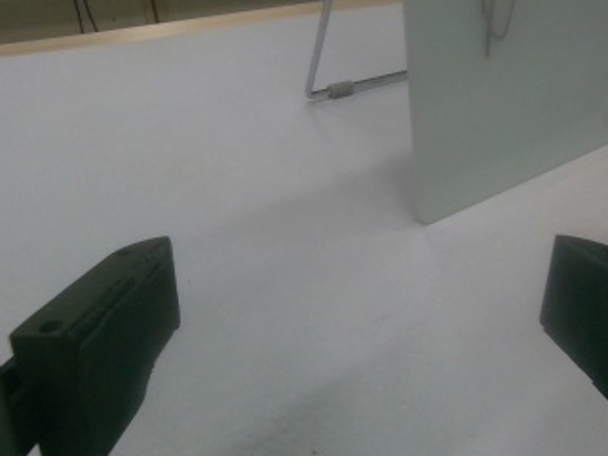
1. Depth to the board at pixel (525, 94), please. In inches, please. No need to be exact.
9 in
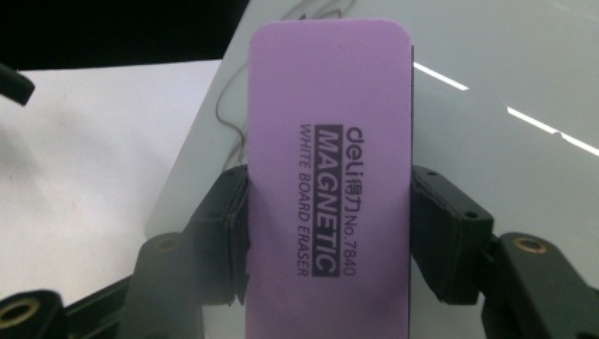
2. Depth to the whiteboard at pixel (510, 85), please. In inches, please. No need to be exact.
5 in
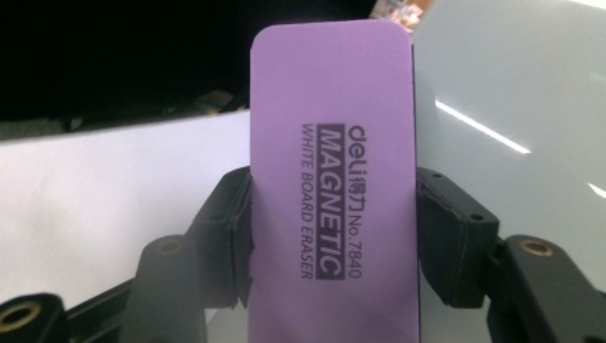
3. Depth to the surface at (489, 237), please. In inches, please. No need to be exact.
3 in
